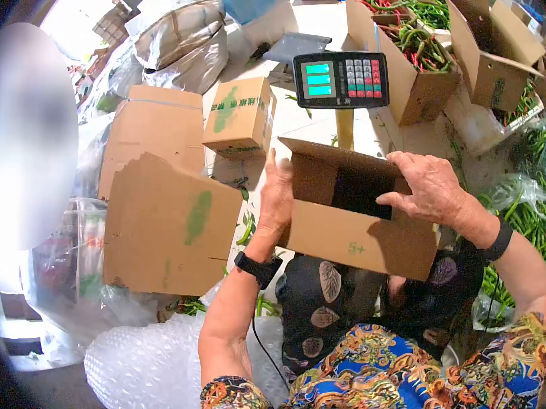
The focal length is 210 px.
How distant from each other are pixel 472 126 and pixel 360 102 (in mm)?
623

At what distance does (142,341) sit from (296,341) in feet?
1.66

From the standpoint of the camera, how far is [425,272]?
280 mm

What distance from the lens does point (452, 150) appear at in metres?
0.59

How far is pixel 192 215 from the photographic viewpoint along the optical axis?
28.32 inches

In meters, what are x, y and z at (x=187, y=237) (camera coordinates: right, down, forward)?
(-0.317, 0.119, 0.719)

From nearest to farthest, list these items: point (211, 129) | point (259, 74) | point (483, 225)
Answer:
point (483, 225)
point (211, 129)
point (259, 74)

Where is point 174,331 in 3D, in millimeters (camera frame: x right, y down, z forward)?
(-335, 411, 540)

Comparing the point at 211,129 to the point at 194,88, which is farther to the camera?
the point at 194,88

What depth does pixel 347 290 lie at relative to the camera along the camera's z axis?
62.0 cm

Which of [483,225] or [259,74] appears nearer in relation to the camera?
[483,225]

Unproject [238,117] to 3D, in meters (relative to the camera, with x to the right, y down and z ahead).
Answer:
(-0.131, -0.320, 0.716)

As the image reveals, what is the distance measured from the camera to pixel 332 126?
30.88 inches

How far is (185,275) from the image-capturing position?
0.72 m

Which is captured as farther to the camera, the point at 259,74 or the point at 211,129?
the point at 259,74

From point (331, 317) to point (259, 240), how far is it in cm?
17.4

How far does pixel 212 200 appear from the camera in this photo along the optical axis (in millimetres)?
761

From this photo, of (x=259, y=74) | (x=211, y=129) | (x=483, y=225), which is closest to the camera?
(x=483, y=225)

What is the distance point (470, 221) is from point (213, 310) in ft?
1.24

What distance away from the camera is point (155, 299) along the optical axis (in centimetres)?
66.6

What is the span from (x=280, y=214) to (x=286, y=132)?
2.090 feet

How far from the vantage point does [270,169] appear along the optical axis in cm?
36.7

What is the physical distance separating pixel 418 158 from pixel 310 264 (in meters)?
0.23
